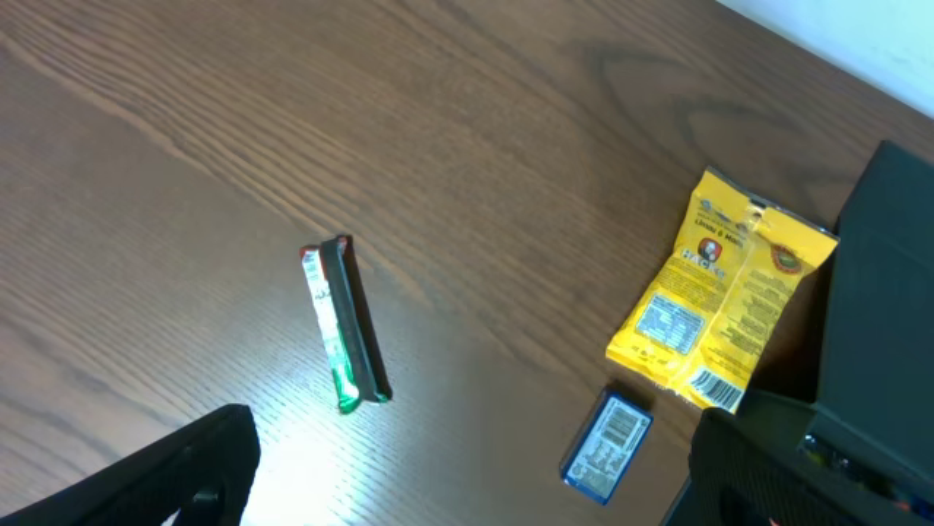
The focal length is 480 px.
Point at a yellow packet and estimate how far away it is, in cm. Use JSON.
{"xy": [692, 336], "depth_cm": 35.8}
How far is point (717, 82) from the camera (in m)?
0.40
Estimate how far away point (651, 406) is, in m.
0.38
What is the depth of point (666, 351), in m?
0.36
